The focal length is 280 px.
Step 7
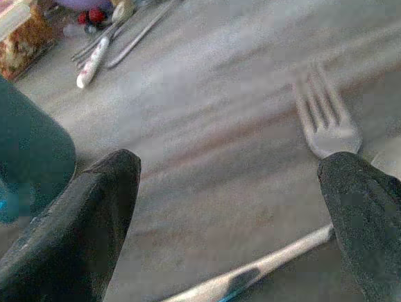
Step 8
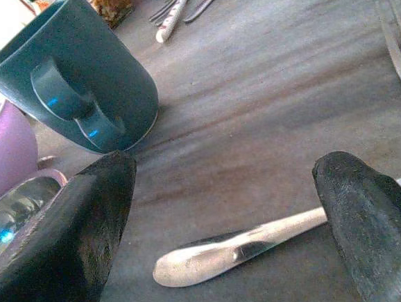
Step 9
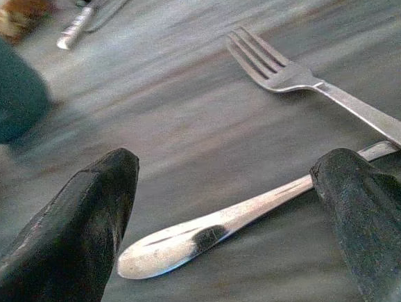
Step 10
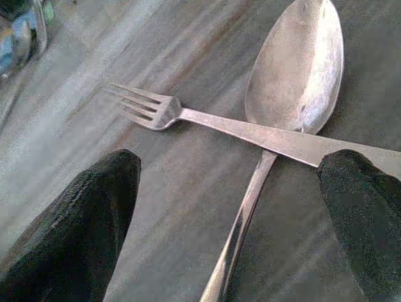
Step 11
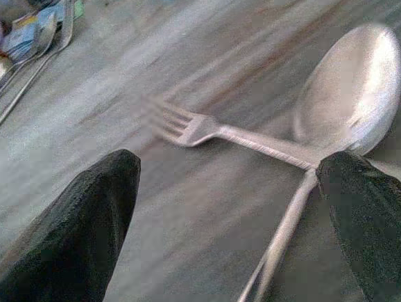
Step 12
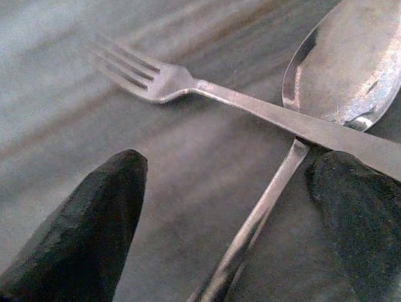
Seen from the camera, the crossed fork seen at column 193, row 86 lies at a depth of 0.13 meters.
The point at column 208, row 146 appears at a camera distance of 0.11 meters.
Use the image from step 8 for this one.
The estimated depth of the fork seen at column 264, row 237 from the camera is 0.11 meters.
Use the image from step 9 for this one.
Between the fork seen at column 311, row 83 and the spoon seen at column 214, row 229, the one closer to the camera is the spoon.
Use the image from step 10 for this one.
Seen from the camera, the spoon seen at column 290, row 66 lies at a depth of 0.12 meters.
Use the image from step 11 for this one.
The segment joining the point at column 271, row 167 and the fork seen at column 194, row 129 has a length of 0.06 meters.
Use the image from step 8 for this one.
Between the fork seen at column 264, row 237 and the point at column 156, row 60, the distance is 0.21 meters.
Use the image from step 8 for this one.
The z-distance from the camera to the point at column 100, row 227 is 0.07 meters.
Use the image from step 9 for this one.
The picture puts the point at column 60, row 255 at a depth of 0.06 meters.
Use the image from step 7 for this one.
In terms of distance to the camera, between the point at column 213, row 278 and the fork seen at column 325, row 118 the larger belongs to the fork seen at column 325, row 118.
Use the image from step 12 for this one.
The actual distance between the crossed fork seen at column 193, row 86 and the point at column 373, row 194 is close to 0.09 meters.
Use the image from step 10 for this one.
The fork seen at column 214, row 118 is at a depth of 0.14 meters.
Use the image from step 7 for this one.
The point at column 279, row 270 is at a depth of 0.11 meters.
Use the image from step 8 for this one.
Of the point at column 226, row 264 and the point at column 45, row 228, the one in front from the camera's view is the point at column 45, row 228.
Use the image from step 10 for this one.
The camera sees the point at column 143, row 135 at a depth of 0.17 meters.
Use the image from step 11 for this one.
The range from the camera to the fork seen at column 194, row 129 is 0.17 meters.
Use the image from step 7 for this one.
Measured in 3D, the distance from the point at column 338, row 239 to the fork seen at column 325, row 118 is 0.08 meters.
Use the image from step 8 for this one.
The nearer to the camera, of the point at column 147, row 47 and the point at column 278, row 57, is the point at column 278, row 57.
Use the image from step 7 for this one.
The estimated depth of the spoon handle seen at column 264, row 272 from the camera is 0.11 meters.
